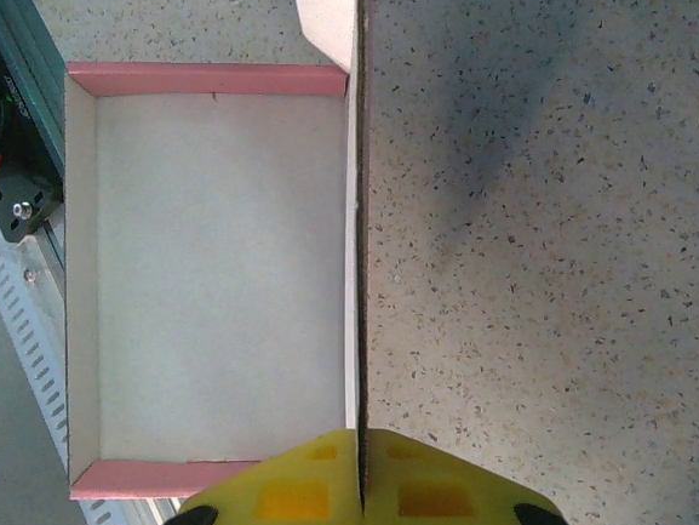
- How far away from the viewer does the box floor at (210, 260) sit (centimeters)?
- About 23.5 cm.
- whats closer to the camera the point at (53, 364) or the point at (441, 199)
- The point at (441, 199).
- Please tell me the depth of the point at (643, 3) as seen from the camera. (in centimeters)
- About 21.6 cm.
- If I drew a straight line from the box floor at (210, 260) to the point at (314, 251), how long would it be (centimeters)?
- About 5.1 cm.
